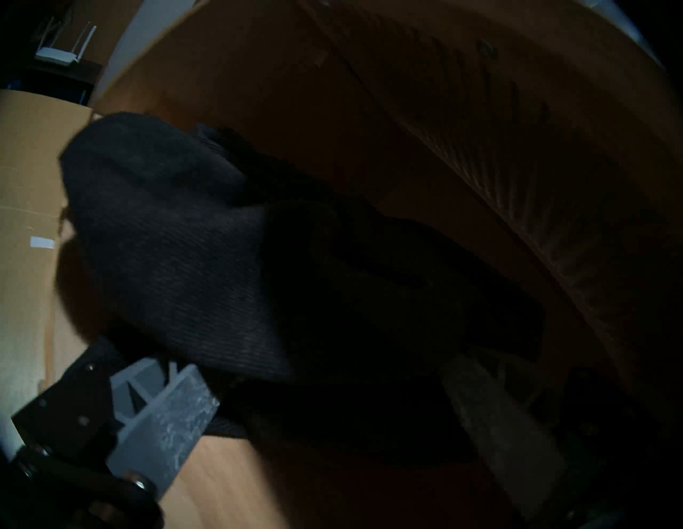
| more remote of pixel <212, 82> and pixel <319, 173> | Pixel <319, 173> |
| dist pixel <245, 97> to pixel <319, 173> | 12.8 cm |
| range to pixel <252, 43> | 17.2 cm |
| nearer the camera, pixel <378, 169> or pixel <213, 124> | Pixel <213, 124> |
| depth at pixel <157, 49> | 14.2 cm |
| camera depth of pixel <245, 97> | 20.5 cm |
